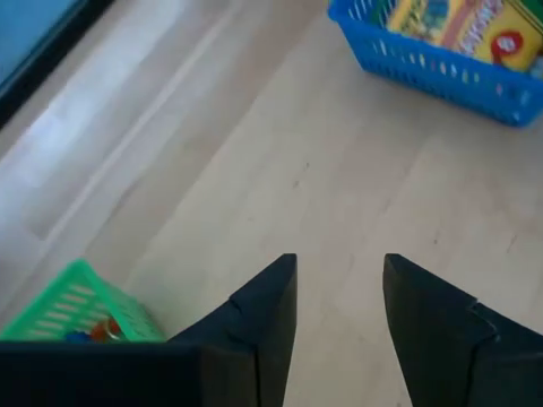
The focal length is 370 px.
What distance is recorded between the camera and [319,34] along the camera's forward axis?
12.22 inches

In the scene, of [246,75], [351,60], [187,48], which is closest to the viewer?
[351,60]

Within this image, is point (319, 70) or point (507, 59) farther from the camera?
point (319, 70)

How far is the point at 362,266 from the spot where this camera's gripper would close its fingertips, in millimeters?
125

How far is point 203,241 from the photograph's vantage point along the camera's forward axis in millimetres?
270

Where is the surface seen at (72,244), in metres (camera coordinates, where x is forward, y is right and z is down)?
(0.309, -0.159, 0.033)

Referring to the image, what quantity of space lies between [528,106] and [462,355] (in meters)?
0.199

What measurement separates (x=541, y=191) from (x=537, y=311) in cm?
7.2

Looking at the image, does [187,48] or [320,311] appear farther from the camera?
[187,48]

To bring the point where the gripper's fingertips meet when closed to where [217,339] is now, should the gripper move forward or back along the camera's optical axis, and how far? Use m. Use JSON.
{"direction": "back", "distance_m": 0.049}

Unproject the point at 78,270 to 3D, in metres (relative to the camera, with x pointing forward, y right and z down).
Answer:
(0.224, -0.112, 0.040)

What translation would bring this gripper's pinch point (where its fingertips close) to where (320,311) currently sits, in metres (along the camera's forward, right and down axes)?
(0.115, 0.010, 0.046)

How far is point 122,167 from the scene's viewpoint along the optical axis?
324mm

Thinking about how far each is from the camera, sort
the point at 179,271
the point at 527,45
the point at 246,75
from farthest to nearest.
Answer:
the point at 246,75, the point at 179,271, the point at 527,45

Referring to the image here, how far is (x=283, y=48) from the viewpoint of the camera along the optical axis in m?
0.318

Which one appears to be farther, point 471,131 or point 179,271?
point 179,271

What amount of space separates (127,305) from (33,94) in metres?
0.291

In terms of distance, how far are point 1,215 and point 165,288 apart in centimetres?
19.3

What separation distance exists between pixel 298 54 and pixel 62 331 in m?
0.268

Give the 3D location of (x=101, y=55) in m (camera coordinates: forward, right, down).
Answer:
(0.394, -0.174, -0.152)

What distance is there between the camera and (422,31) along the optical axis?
23.7 centimetres

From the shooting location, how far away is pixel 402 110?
0.845 ft

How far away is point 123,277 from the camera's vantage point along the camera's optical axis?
0.281 meters

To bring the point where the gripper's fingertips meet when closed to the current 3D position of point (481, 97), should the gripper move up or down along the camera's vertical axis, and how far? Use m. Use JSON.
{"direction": "up", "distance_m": 0.087}

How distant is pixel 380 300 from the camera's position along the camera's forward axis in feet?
0.702

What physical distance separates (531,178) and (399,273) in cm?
18.1

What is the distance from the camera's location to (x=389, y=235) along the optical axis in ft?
0.744
